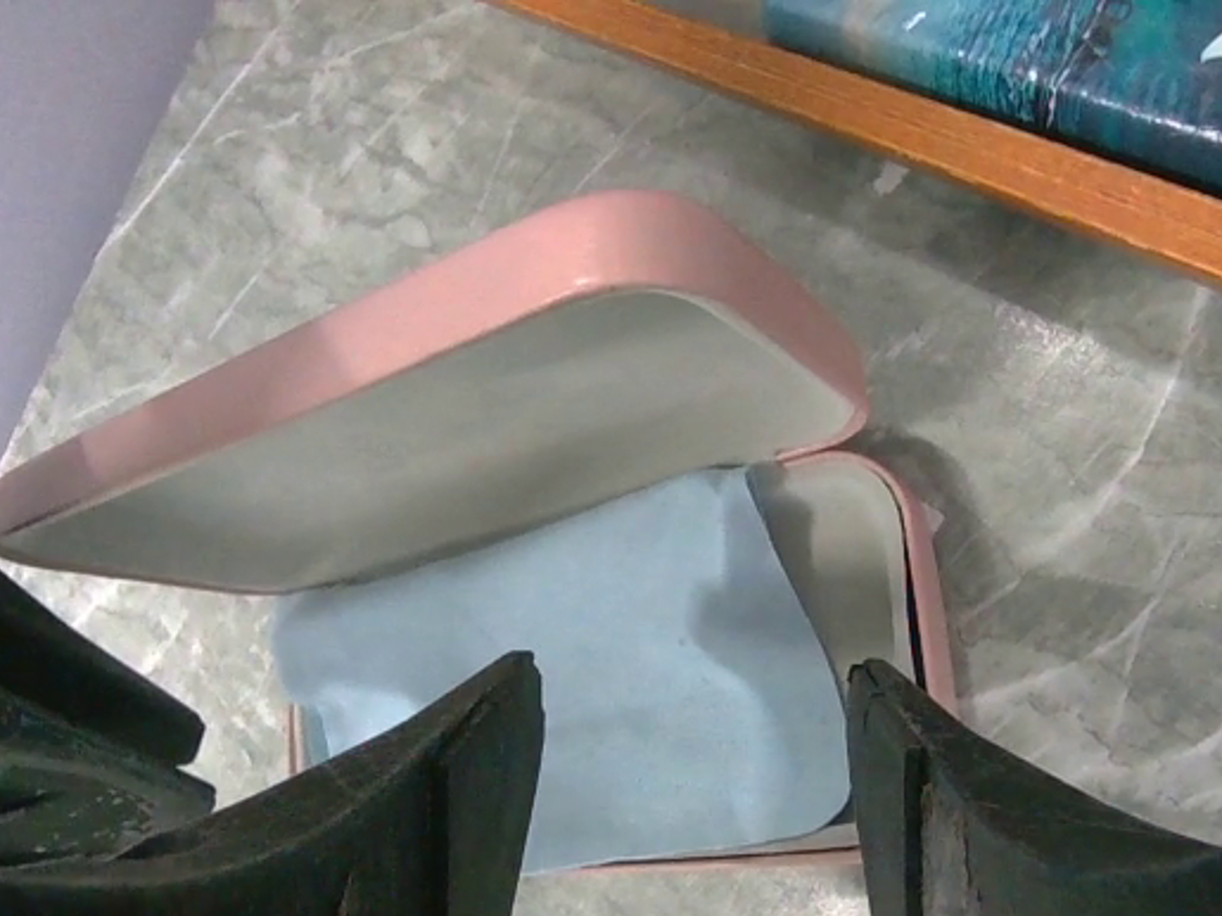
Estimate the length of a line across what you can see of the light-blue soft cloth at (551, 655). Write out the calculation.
Real span ≈ 6.9 cm
Opposite edges: (516, 540), (614, 860)
Apparent span = √((614 − 516)² + (860 − 540)²) = 335 px
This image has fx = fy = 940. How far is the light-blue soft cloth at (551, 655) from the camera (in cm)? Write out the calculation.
Depth = focal length × real span / apparent span = 940 × 6.9 / 335 = 19.4 cm
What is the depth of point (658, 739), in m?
0.19
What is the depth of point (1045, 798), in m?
0.09
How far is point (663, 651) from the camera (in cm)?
18.7
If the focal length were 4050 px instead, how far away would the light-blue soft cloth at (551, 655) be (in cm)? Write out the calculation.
Depth = focal length × real span / apparent span = 4050 × 6.9 / 335 = 83.4 cm
